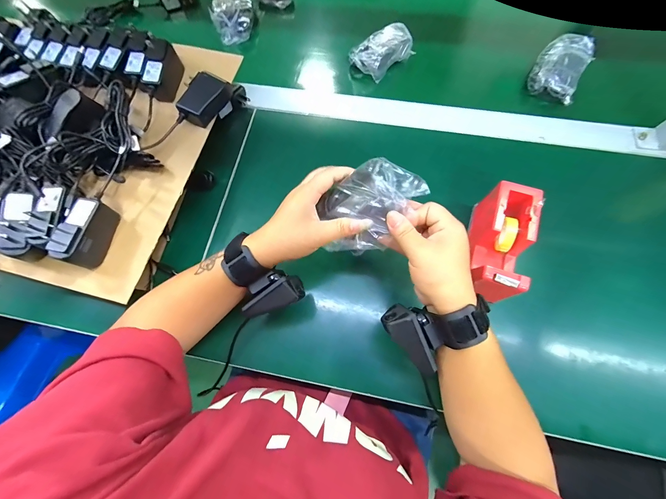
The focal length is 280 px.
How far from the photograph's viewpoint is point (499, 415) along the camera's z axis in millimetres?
267

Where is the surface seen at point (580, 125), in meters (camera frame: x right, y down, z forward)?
(0.393, -0.197, 0.451)

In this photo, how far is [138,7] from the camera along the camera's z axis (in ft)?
1.915

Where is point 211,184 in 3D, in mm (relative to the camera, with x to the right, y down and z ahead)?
(-188, -102, 442)

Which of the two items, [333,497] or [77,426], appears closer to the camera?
[77,426]

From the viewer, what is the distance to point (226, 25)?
0.540 metres

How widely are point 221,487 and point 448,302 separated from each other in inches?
8.71

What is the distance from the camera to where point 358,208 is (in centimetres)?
29.1

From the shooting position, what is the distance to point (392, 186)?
0.897 feet

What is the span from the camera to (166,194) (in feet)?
1.193

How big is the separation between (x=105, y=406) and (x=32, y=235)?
223 millimetres

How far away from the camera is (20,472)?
0.504 feet

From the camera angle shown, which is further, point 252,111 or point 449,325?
point 252,111

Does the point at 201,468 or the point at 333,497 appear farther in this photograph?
the point at 333,497

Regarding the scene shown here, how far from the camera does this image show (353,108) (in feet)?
1.559

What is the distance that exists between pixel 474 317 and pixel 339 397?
0.248 metres

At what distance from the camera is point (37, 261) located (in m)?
0.337

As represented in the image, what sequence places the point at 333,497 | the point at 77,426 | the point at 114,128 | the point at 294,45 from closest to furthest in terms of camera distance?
the point at 77,426 → the point at 333,497 → the point at 114,128 → the point at 294,45

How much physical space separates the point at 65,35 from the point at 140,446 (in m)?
0.536

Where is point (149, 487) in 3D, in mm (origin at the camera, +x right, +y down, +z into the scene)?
(-115, 149, 178)

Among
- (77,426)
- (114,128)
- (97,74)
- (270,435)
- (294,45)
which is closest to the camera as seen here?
(77,426)

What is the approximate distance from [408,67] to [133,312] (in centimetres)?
60.0

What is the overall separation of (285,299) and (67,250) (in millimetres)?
233
